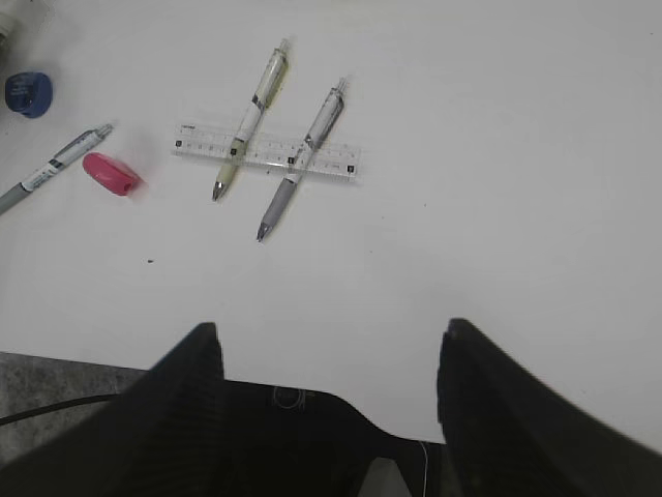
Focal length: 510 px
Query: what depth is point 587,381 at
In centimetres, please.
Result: Point 587,381 sits about 35.1 cm away.
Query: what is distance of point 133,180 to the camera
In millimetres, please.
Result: 432 mm.
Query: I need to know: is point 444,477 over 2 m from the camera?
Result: no
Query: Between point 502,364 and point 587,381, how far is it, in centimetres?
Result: Close to 30.4 cm.
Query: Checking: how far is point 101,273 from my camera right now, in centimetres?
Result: It's 43.9 cm away.
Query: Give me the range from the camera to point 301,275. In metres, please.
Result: Roughly 0.404 m.
